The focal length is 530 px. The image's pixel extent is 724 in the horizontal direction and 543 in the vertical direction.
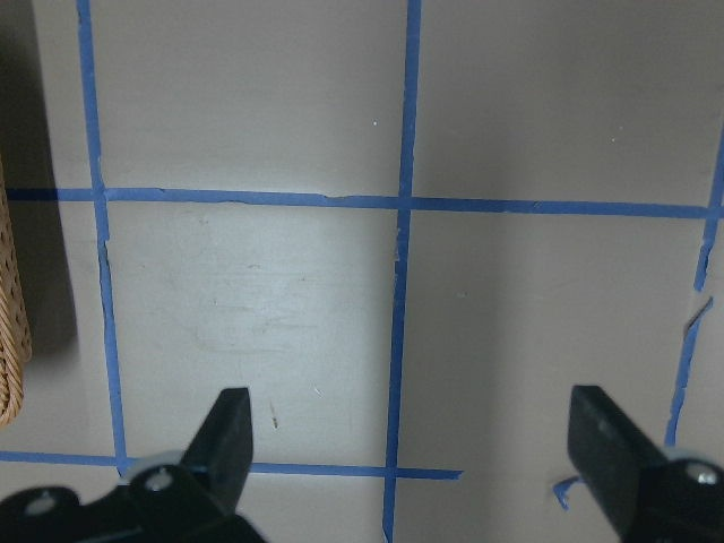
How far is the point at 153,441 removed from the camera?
0.467 meters

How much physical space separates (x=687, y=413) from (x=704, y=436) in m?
0.028

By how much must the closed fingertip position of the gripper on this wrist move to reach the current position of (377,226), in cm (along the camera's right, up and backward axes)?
(-0.7, 7.2, -25.9)

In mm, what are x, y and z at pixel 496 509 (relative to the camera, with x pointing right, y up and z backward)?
(112, -216, -476)

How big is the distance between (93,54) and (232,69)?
0.104m

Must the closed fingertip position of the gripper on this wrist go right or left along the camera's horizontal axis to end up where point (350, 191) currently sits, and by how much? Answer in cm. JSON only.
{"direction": "left", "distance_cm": 2.8}

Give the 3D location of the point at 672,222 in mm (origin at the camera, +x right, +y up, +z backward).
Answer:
(235, 37, -412)

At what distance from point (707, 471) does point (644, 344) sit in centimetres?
37.7

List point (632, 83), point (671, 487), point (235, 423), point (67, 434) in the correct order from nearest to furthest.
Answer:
point (671, 487), point (235, 423), point (632, 83), point (67, 434)

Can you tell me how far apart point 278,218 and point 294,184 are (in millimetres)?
30

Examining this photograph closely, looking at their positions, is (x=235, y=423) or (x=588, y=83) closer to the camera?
(x=235, y=423)

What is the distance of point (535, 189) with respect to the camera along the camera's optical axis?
16.09 inches

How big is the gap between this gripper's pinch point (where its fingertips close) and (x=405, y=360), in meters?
0.288

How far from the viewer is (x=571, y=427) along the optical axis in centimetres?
14.3

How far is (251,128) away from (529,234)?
0.757 ft

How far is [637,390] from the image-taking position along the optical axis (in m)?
0.446

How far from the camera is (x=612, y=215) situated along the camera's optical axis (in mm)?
412

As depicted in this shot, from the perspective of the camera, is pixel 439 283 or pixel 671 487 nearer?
pixel 671 487

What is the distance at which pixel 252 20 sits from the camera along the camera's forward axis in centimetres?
38.5

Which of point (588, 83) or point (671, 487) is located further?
point (588, 83)

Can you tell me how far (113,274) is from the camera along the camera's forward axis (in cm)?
43.2

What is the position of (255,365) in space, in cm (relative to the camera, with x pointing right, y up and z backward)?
(-9.8, -8.2, -44.8)

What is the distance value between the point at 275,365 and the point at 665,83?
374 mm

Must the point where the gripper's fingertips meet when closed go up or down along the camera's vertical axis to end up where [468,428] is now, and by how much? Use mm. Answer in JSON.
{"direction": "down", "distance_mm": 99}

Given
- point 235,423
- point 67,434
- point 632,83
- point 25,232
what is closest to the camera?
point 235,423

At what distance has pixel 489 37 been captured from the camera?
38.4 centimetres

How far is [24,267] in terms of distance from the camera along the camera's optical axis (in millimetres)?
431
